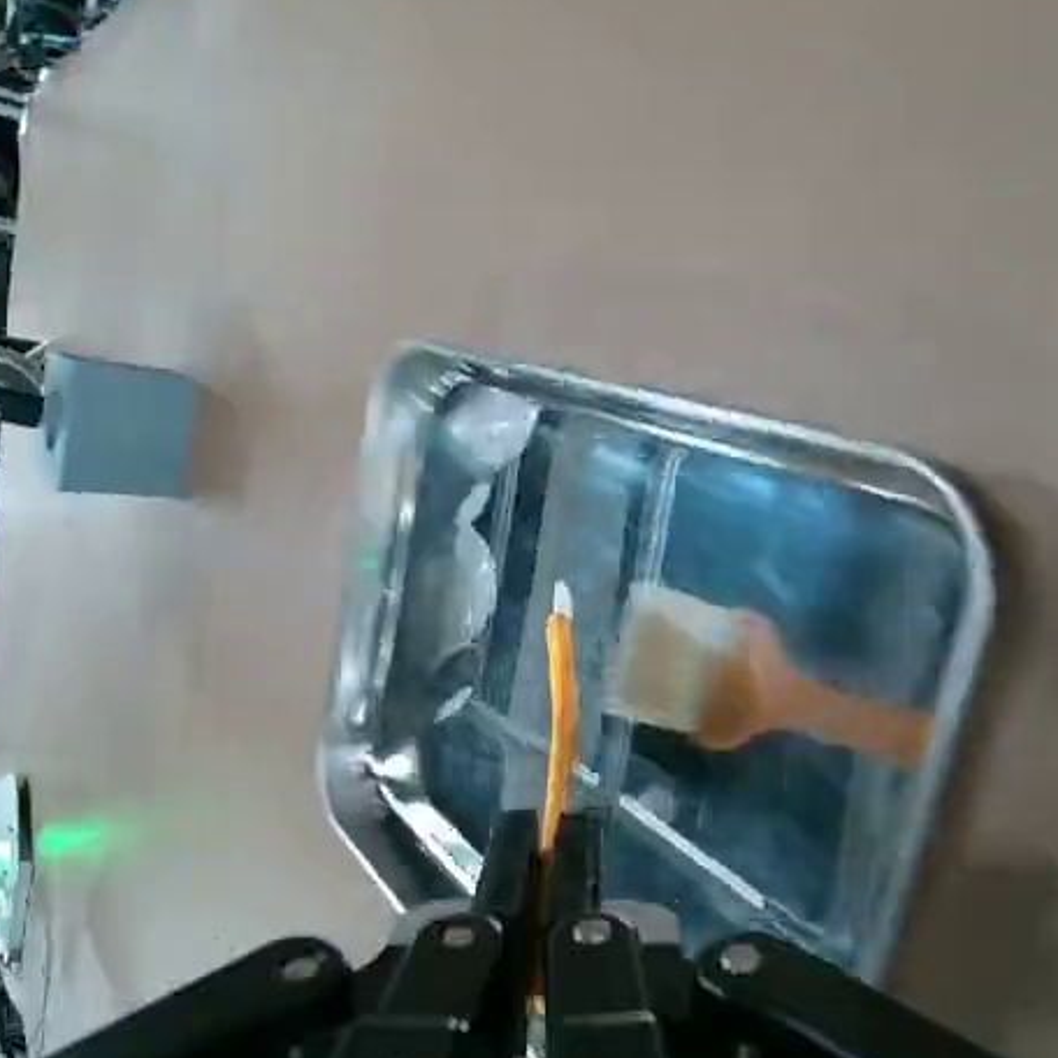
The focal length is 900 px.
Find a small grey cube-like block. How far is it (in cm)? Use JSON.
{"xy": [119, 421], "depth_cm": 61.9}
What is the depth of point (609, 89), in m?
0.29
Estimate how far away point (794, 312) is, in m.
0.23
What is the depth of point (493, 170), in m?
0.35
